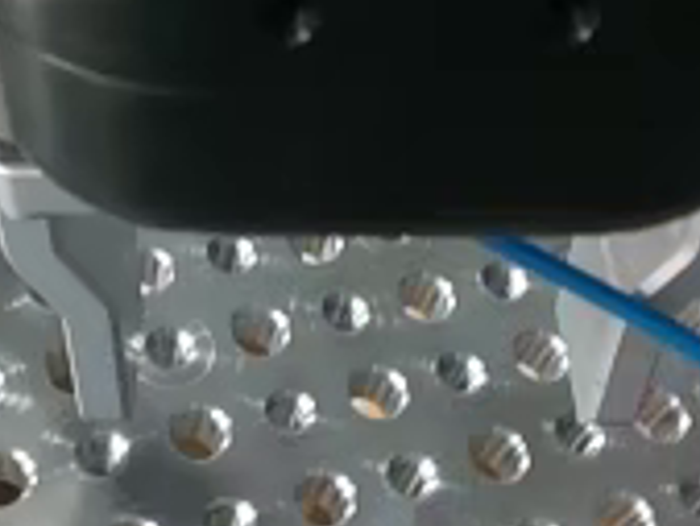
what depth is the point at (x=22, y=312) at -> 182 millimetres.
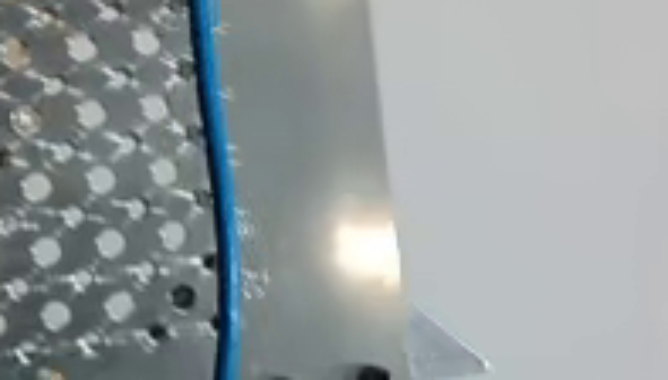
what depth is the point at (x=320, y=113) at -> 331 millimetres.
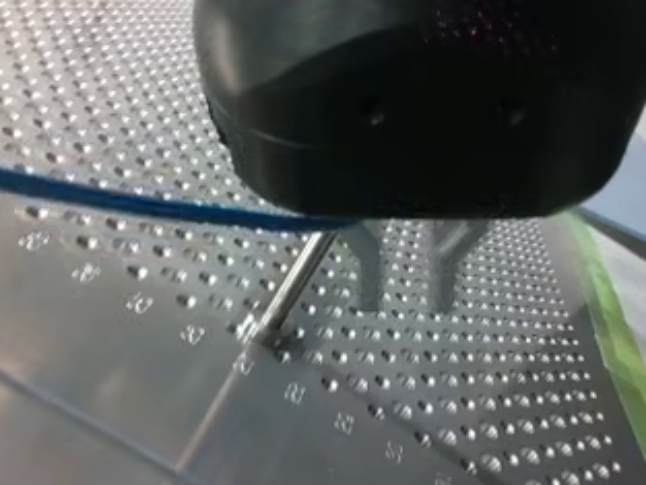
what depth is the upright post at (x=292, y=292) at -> 225 millimetres.
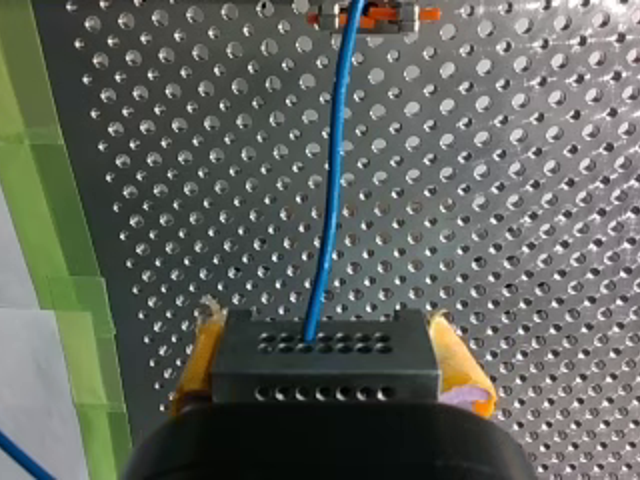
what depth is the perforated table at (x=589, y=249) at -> 378 millimetres.
